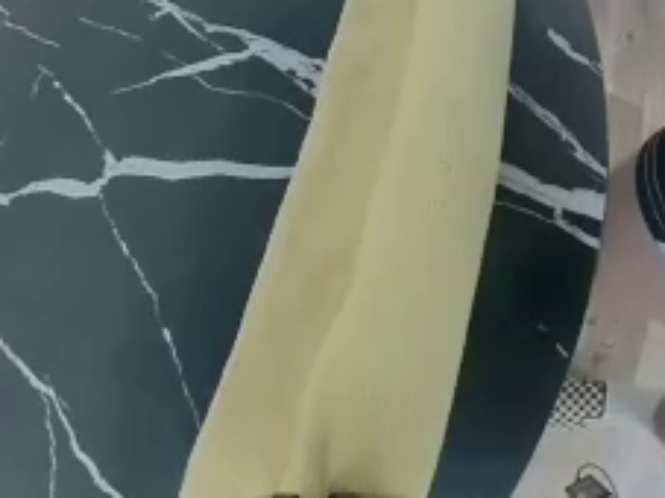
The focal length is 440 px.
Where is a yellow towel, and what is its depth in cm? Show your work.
Position in the image: (350, 338)
Endpoints: (271, 239), (470, 307)
Span in the image = √((470 - 271)² + (307 - 239)²) = 210 px
Real span ≈ 6.5 cm
Distance from the camera = focal length × real span / span in the image = 440 × 6.5 / 210 = 13.6 cm
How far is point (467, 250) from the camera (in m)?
0.134
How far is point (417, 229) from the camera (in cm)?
13.2
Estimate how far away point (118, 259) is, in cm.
13.6
